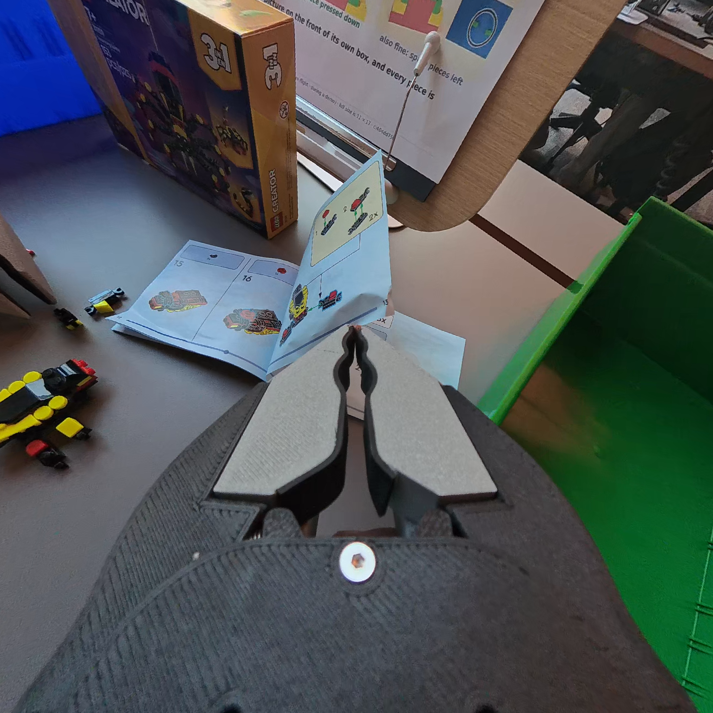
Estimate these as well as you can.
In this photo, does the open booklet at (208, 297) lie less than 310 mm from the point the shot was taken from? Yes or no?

Yes.

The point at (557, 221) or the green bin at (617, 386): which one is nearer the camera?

The green bin at (617, 386), I think.

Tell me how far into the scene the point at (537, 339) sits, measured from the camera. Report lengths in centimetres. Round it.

That's 18 cm.

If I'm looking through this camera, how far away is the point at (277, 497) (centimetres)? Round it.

The depth is 6 cm.

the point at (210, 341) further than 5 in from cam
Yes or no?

Yes.

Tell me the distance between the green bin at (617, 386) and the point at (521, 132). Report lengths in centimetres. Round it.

That's roughly 23 cm.

